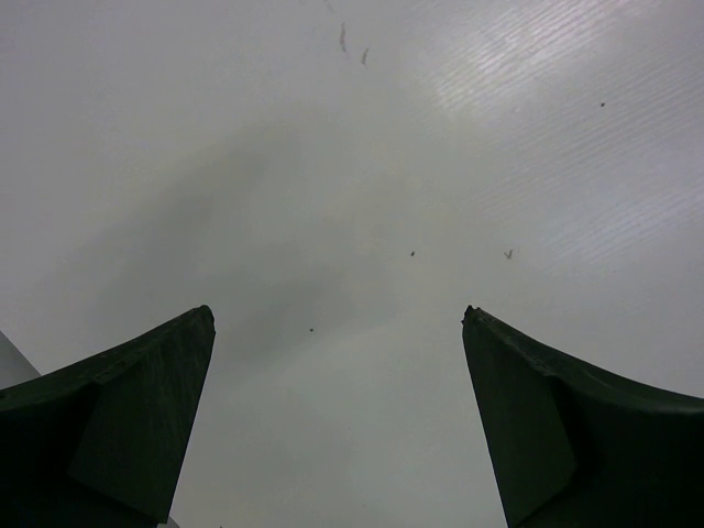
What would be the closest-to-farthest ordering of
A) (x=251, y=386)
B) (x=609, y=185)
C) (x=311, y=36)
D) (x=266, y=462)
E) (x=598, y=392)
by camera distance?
(x=598, y=392)
(x=311, y=36)
(x=609, y=185)
(x=251, y=386)
(x=266, y=462)

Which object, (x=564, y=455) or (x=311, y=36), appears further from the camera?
(x=311, y=36)

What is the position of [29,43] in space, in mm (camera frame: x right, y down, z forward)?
(-211, -142, 276)

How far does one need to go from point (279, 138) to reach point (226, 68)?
5.4 cm

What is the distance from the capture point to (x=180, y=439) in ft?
0.400

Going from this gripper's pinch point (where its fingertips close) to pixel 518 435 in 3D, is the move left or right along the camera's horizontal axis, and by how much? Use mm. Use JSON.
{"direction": "right", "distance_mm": 45}

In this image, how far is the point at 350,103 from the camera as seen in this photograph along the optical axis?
27.9 centimetres

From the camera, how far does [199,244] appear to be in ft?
1.030

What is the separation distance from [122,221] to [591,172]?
0.329 meters

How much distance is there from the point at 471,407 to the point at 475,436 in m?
0.029

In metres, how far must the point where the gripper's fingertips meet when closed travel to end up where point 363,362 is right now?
0.200

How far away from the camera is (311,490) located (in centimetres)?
38.2

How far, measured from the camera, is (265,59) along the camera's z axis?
273mm

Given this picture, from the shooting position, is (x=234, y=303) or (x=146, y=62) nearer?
(x=146, y=62)

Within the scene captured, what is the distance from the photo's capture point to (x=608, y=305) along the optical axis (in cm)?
31.5

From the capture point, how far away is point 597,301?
315 mm

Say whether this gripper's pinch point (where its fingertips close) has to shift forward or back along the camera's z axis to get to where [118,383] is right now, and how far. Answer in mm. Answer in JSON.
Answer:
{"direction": "back", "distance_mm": 59}

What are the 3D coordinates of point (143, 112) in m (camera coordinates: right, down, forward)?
(-0.142, -0.102, 0.286)

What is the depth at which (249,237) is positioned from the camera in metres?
0.310

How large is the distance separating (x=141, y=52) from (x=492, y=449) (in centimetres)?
30.0

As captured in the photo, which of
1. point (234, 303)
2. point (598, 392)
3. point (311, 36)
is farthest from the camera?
point (234, 303)

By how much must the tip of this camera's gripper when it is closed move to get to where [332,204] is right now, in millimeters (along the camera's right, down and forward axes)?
(-10, -61, 151)

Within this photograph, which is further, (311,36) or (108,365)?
(311,36)

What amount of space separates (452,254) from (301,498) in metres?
0.259

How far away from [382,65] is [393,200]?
8.7 cm

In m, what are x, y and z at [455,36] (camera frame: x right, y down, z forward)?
(0.062, -0.140, 0.264)

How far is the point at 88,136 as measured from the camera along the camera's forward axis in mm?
293
